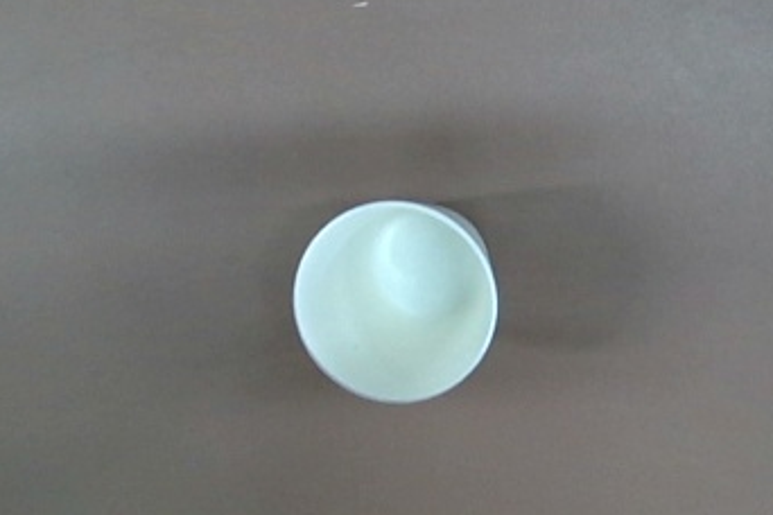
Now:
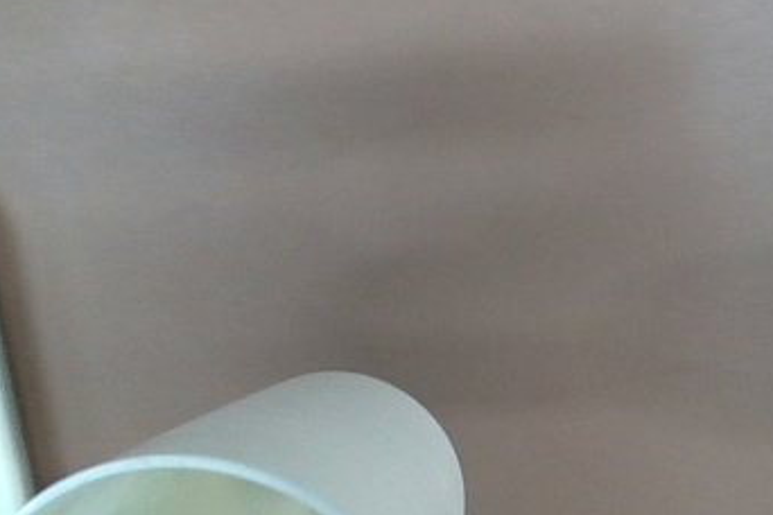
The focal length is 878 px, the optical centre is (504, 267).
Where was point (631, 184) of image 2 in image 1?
[187, 125]
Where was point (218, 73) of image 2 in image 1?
out of view
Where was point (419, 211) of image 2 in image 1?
[36, 143]
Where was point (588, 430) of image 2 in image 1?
[166, 311]
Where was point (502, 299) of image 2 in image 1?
[99, 210]
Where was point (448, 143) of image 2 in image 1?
[56, 92]
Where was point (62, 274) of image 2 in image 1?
out of view
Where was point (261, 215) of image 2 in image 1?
out of view
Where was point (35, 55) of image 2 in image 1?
out of view
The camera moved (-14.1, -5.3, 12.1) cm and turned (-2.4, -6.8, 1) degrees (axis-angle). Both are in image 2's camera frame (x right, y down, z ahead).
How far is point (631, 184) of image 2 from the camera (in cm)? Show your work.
In image 1: (187, 125)
Lens distortion: small
Without the rotation = (187, 125) rotated by (2.4, 6.8, -1) degrees = (296, 97)
Disparity in x = 296 − 631 = -335 px
Pixels from centre = 296 − 504 = -208 px
Depth = (focal length × move right − pixels from centre × move ahead) ÷ disparity = (878 × (-14.1) − (-208) × 12.1) ÷ (-335) = (-12379.8 − (-2516.8)) ÷ (-335) = -9863 ÷ (-335) = 29.4 cm
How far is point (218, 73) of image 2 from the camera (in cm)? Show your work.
In image 1: out of view, so can't triangulate
Depth ≈ 30.9 cm
